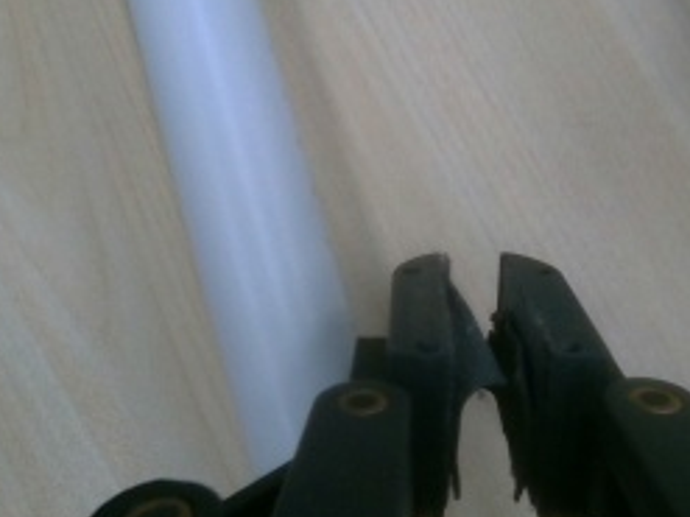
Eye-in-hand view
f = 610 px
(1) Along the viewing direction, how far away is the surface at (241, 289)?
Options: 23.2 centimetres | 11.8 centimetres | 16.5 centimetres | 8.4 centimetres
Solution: 11.8 centimetres
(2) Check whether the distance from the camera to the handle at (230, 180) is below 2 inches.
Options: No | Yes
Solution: No
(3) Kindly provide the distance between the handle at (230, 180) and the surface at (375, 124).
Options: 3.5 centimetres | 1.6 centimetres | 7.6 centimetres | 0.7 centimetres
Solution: 3.5 centimetres
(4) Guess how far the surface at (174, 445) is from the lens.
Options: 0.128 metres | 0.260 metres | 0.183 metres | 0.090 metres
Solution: 0.128 metres
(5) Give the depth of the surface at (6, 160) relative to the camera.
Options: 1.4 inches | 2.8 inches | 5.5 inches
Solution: 5.5 inches
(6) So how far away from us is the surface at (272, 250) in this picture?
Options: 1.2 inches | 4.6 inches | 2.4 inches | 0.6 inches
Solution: 4.6 inches
